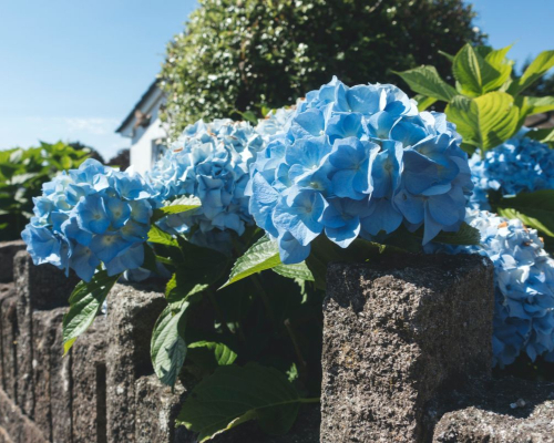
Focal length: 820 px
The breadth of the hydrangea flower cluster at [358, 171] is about 0.192 meters.
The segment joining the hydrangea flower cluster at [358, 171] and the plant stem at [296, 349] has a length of 0.275 meters.
